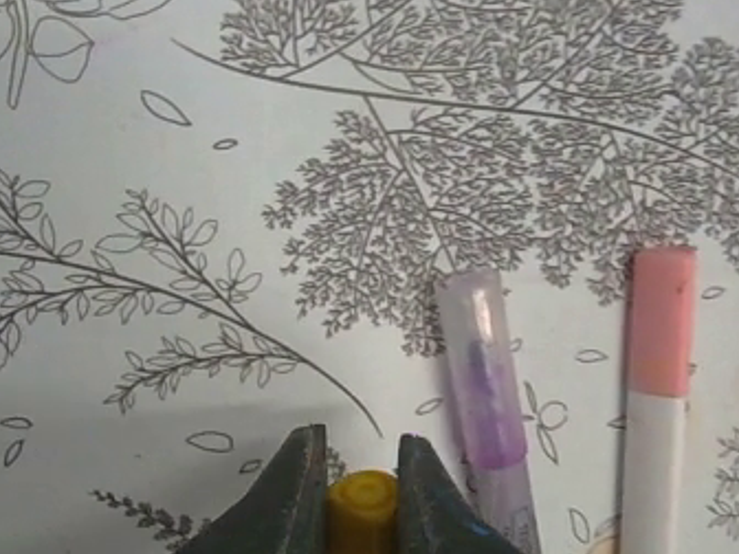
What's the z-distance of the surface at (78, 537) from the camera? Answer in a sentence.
That's 15.1 centimetres.
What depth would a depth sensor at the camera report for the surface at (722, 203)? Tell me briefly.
Maybe 18.7 centimetres.
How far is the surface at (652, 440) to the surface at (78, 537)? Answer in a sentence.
That's roughly 11.8 centimetres.
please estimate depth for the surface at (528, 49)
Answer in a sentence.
It's 16.5 centimetres away.
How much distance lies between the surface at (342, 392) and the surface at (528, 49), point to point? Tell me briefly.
Around 7.3 centimetres, point to point.
